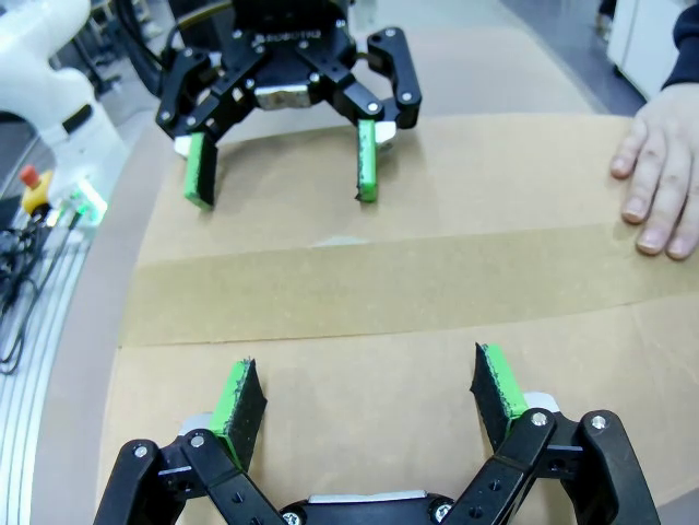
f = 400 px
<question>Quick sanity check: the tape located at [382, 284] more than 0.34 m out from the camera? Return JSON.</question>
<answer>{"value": false}</answer>
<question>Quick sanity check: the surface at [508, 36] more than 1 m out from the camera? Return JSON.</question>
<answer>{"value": false}</answer>
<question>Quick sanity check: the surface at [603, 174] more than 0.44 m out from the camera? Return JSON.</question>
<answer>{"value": false}</answer>
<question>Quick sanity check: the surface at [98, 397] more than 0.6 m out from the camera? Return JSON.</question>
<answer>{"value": false}</answer>
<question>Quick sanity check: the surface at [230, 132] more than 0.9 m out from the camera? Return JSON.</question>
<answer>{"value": false}</answer>
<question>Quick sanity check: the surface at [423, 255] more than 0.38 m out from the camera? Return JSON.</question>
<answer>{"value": false}</answer>
